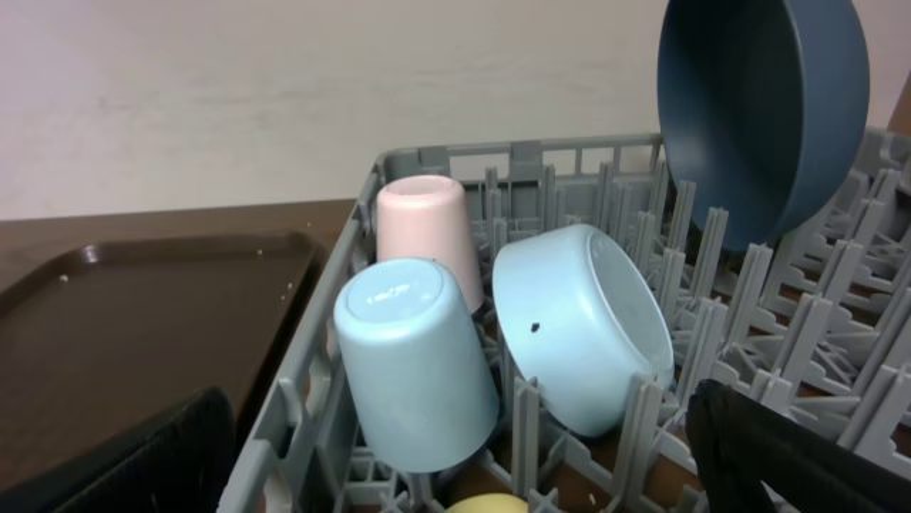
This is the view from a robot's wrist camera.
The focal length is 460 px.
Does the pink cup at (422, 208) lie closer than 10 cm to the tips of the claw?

no

